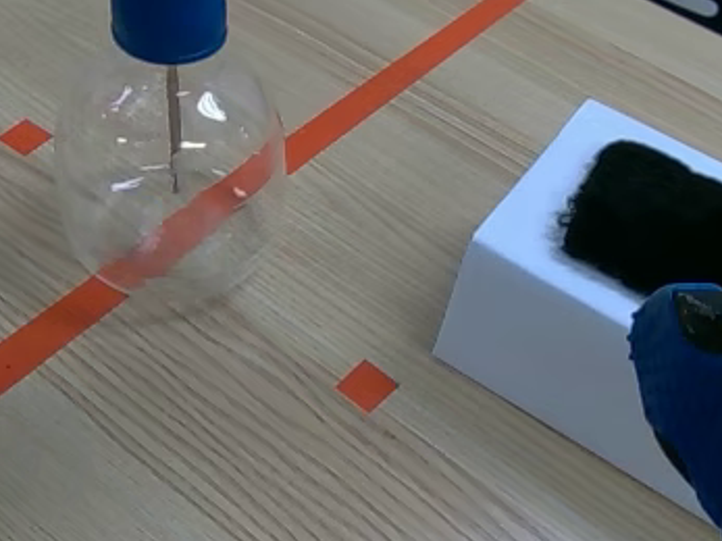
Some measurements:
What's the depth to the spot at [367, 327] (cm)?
It's 36.0 centimetres away.
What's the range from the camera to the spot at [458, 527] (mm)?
The depth is 305 millimetres.
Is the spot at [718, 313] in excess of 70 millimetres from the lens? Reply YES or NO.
YES
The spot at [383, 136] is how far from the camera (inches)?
That's 17.5 inches.
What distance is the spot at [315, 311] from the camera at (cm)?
Depth: 36.2 centimetres.
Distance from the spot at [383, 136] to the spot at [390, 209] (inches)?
~2.2 inches
